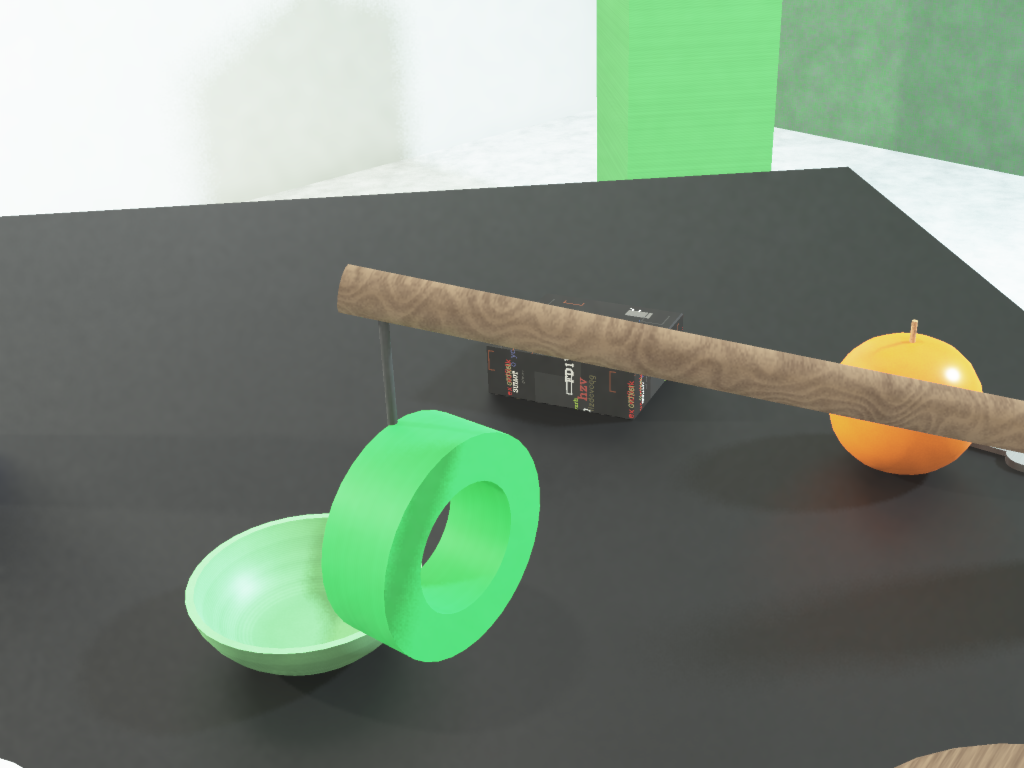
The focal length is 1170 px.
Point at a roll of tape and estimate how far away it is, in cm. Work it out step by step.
Position in the image: (402, 519)
Opposite edges: (377, 639), (483, 426)
Apparent size = sqrt((483 - 377)**2 + (639 - 426)**2) = 238 px
Real size ~ 5.2 cm
Distance = focal length * real size / apparent size = 1170 * 5.2 / 238 = 25.6 cm
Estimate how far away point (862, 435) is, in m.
0.519
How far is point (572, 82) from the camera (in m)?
3.752
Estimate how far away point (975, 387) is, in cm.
51.5
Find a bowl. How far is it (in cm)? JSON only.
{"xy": [273, 601], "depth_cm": 46.4}
